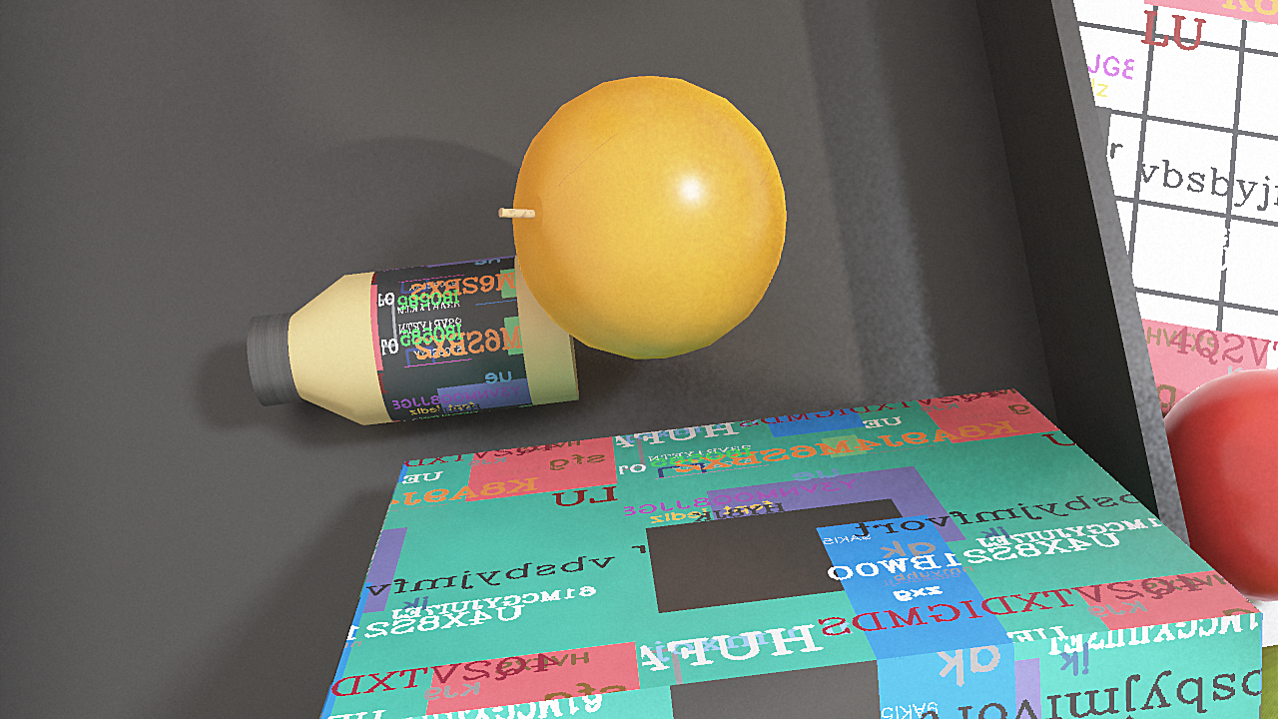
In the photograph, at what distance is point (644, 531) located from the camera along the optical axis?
0.362 m

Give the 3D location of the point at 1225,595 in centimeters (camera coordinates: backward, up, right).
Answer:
(-29.4, -5.1, 12.7)

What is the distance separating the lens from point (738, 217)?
0.373 m

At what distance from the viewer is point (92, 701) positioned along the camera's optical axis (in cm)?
45.1

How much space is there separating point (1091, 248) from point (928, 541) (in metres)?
0.133

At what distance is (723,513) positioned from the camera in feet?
1.206

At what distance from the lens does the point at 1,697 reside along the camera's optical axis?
0.451 metres

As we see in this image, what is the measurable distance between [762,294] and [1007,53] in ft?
0.499

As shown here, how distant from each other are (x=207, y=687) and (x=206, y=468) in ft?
0.240

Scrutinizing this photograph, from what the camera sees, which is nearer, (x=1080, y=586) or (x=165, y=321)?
(x=1080, y=586)

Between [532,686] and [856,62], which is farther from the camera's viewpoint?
[856,62]

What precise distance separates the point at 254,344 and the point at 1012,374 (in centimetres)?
25.7

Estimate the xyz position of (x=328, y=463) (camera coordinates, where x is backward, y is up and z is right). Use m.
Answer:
(-0.469, -0.036, -0.107)

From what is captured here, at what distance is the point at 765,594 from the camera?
318 millimetres

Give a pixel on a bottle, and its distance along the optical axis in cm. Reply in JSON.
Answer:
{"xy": [415, 346], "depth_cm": 42.8}

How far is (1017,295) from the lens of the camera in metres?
0.482

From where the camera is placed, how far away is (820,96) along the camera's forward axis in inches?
19.67

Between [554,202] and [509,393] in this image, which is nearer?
[554,202]
